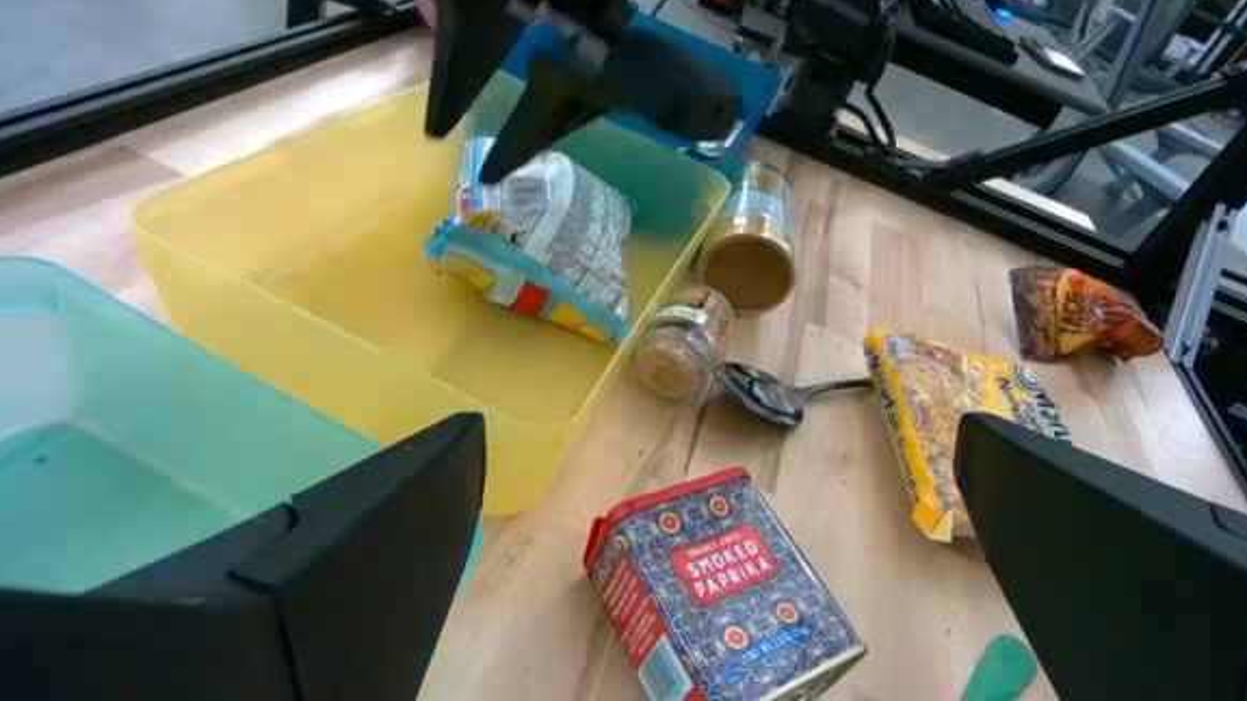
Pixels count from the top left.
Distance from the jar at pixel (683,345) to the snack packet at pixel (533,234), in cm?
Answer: 9 centimetres
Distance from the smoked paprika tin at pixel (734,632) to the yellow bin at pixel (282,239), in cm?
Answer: 28 centimetres
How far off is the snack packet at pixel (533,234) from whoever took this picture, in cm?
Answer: 35 centimetres
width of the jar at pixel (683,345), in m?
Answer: 0.04 metres
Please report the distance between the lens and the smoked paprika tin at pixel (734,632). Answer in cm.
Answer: 23 centimetres
